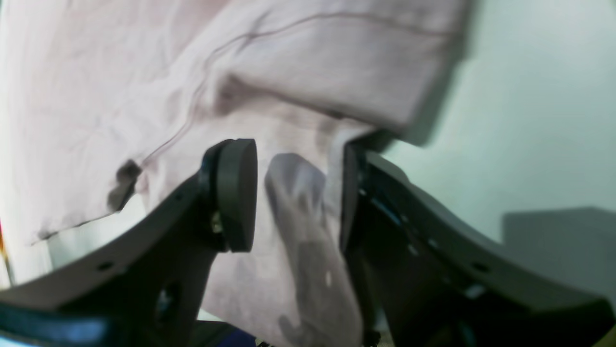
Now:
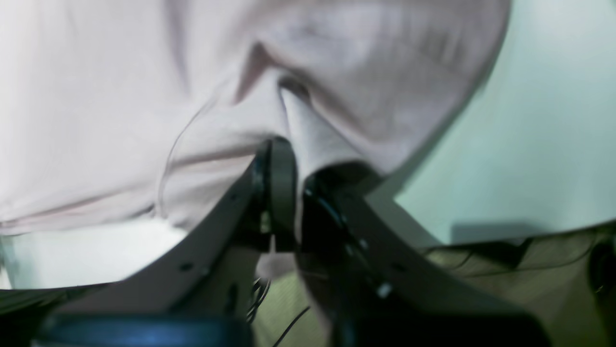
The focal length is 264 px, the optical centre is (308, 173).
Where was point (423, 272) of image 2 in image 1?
on the gripper
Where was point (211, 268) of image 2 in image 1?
on the gripper
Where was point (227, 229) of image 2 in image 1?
on the gripper
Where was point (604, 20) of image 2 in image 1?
out of view
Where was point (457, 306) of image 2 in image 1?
on the gripper
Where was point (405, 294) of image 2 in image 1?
on the gripper
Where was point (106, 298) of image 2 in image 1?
on the gripper
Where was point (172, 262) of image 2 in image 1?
on the gripper
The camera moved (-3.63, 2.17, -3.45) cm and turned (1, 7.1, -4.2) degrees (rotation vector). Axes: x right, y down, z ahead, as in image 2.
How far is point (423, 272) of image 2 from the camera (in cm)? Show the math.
Same point in image 1: it moves with the camera, so can't triangulate
Estimated depth ~ 5.7 cm
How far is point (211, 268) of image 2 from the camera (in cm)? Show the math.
Same point in image 1: it moves with the camera, so can't triangulate
Estimated depth ~ 5.7 cm
